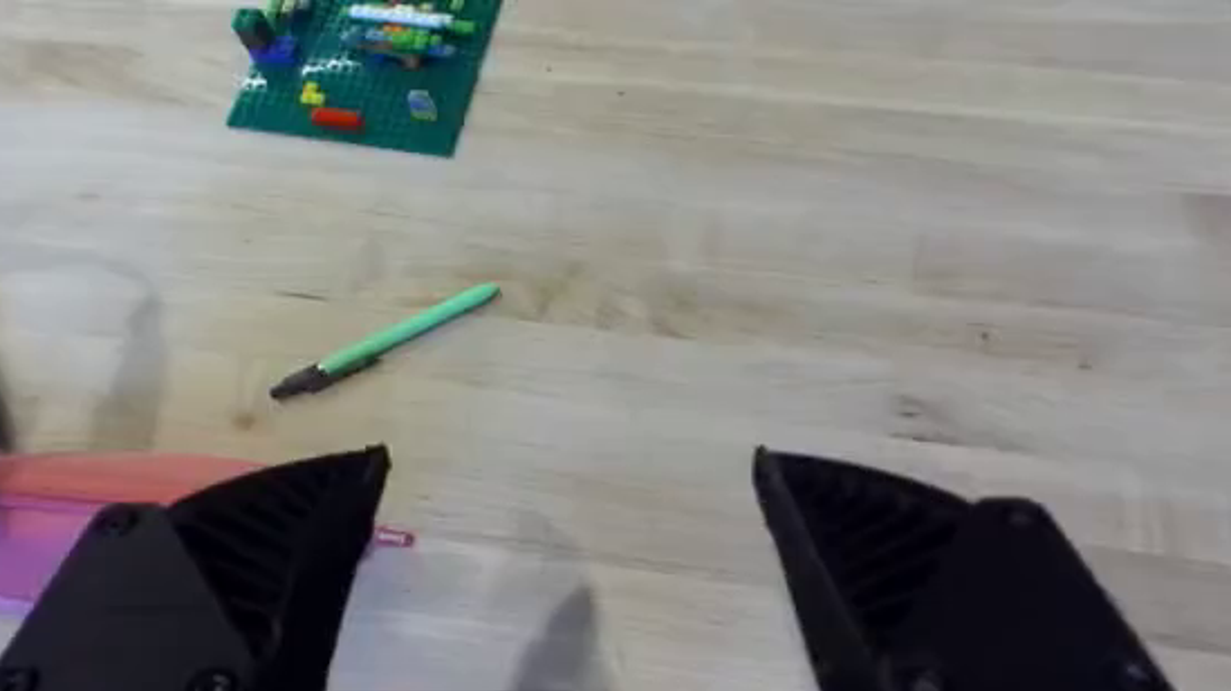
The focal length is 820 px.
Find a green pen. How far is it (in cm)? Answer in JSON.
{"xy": [362, 355], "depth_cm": 48.3}
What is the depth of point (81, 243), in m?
0.54
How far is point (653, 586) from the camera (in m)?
0.43
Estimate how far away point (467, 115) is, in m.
0.56
